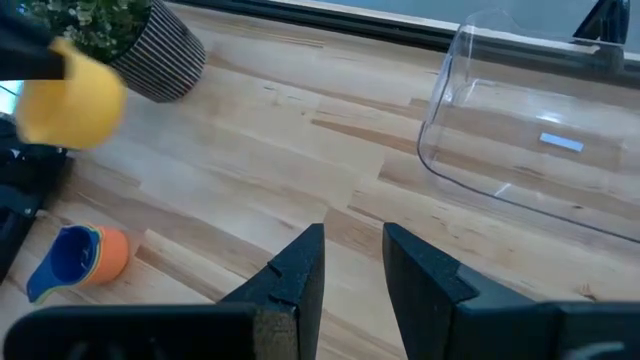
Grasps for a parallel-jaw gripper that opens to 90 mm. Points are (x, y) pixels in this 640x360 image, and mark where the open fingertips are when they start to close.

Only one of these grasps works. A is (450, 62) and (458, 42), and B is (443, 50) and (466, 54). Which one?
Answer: B

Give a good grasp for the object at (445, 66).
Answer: [[432, 72], [459, 78]]

